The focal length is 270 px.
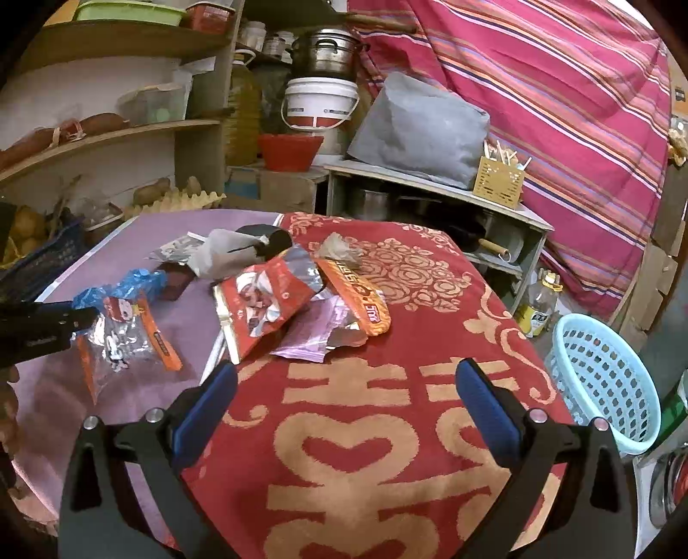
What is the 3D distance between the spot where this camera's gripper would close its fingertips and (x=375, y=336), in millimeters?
127

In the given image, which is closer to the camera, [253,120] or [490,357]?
[490,357]

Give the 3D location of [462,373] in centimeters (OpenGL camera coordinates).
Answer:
(5.0, -3.9, -10.1)

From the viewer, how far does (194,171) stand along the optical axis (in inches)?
31.08

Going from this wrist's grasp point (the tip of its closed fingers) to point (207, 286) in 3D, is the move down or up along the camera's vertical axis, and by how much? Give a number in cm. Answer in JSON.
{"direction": "up", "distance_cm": 3.2}

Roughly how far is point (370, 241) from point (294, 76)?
2.872ft

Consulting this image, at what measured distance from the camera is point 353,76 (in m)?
0.839

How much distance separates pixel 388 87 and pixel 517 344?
0.900m

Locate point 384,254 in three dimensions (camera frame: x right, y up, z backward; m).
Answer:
(0.062, 0.043, -0.409)

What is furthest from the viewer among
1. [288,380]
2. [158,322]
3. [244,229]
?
[244,229]

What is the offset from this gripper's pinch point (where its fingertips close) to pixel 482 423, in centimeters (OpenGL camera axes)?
(5.0, -1.6, 5.1)

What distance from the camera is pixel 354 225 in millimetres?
495

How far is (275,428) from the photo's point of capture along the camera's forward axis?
15.9cm

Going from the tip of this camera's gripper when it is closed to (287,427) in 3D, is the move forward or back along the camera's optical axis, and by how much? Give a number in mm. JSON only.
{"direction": "forward", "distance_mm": 32}

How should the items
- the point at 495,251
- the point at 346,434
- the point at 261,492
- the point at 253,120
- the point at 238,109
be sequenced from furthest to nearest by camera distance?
1. the point at 253,120
2. the point at 238,109
3. the point at 495,251
4. the point at 346,434
5. the point at 261,492

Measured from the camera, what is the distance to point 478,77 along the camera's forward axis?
29.04 inches

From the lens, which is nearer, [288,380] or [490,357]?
[288,380]

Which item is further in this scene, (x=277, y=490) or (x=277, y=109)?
(x=277, y=109)

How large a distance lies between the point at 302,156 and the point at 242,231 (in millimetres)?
595

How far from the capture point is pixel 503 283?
2.957 feet

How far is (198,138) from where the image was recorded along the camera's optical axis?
0.722 m

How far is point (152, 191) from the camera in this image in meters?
0.659

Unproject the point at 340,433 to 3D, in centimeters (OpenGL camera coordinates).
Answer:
(-0.3, -10.5, -16.3)

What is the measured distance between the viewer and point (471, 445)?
155 mm

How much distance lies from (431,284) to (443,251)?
12.3 centimetres

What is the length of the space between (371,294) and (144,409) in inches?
9.31

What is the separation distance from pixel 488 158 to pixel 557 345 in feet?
2.316
